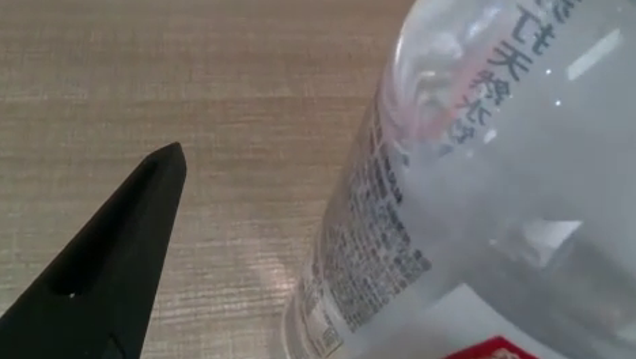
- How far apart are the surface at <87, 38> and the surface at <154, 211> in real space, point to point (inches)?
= 6.8
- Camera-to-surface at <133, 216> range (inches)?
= 3.5
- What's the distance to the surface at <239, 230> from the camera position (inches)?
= 7.3
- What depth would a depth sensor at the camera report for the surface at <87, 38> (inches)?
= 8.8
